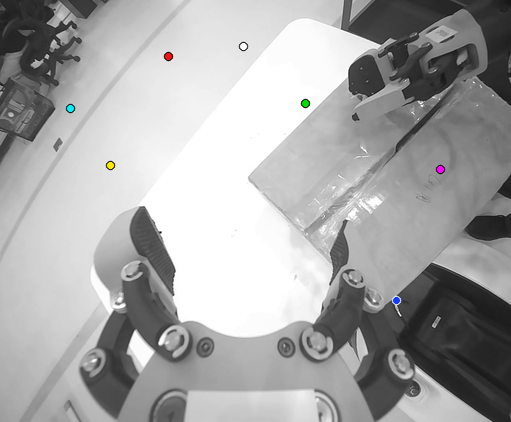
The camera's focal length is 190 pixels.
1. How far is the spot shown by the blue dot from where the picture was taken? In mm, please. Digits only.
642
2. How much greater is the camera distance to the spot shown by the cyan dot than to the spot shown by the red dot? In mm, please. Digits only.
260
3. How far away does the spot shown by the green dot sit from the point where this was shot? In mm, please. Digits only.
463
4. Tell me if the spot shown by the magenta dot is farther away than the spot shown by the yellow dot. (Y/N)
N.
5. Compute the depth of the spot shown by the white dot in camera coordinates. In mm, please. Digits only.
1331
